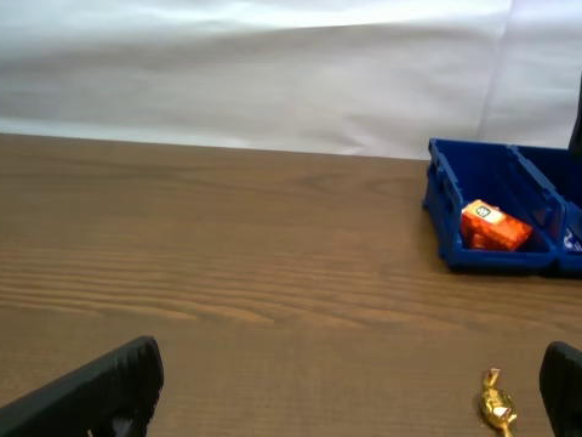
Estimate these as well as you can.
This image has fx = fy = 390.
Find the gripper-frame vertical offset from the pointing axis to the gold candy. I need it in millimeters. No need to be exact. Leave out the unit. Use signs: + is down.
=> +154
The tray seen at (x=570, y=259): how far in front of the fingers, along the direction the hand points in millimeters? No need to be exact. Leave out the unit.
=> 251
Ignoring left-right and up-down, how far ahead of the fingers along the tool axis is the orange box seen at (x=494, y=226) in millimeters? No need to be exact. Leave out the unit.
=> 278
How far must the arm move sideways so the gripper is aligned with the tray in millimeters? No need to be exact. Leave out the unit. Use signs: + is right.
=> +195
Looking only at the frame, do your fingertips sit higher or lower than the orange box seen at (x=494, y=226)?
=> lower
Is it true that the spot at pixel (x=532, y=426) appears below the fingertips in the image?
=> yes
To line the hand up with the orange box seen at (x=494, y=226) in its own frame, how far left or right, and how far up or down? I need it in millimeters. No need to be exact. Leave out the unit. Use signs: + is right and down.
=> (+130, +103)
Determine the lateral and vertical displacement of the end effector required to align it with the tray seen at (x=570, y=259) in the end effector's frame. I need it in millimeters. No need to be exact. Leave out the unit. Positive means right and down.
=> (+195, +121)
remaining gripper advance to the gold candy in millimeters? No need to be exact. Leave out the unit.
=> 116
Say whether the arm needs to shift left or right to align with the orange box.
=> right
